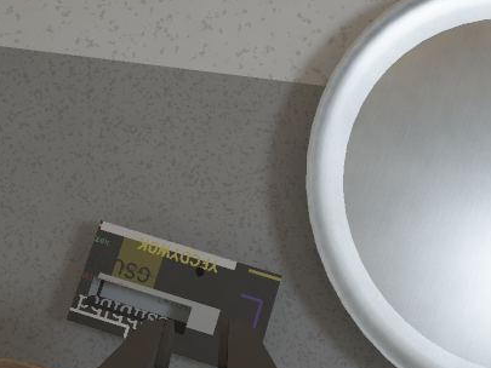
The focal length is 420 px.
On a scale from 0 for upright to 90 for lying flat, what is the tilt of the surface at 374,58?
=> Around 69°
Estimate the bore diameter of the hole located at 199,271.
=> Around 0.4 centimetres
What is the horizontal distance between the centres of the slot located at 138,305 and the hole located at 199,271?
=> Around 3.1 centimetres
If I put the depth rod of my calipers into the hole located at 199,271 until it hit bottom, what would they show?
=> Around 0.4 centimetres
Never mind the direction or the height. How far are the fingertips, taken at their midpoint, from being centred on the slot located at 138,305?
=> Around 3.4 centimetres
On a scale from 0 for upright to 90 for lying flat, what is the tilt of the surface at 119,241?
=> Around 90°
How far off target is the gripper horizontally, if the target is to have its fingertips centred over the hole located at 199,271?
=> Around 1.8 centimetres
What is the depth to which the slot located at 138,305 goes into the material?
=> Around 1.1 centimetres
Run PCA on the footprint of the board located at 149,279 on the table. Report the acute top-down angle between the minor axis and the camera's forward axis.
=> Around 17°
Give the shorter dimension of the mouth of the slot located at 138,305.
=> Around 1.3 centimetres
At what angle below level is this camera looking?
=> Around 78°
